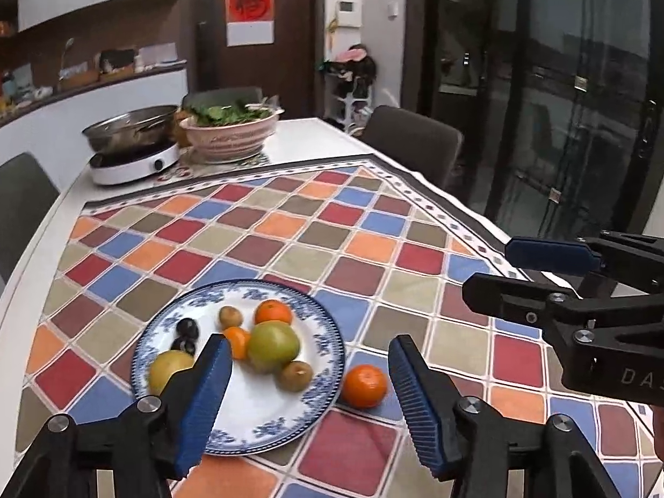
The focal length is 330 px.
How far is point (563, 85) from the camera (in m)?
0.89
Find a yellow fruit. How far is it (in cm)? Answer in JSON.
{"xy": [168, 363], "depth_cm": 25.6}
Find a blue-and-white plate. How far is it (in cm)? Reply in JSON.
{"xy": [261, 417], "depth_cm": 26.2}
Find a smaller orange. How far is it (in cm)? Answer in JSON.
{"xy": [366, 383], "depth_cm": 26.2}
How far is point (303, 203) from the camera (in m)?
0.59
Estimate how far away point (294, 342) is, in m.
0.29
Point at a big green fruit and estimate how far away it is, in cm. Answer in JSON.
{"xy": [273, 344], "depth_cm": 28.3}
